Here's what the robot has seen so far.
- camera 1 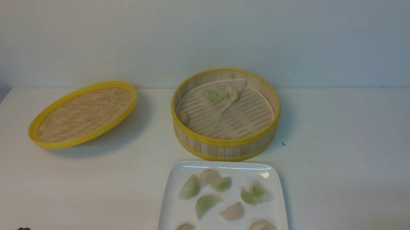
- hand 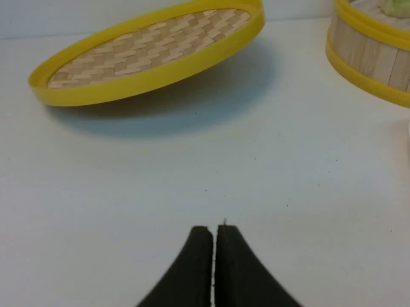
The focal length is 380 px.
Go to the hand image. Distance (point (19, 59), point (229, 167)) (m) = 0.340
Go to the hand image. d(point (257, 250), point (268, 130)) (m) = 0.139
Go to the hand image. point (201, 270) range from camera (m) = 0.088
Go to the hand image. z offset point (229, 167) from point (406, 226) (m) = 0.053
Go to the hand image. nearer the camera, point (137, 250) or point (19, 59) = point (137, 250)
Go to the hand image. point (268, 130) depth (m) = 0.374
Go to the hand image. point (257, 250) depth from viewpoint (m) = 0.272
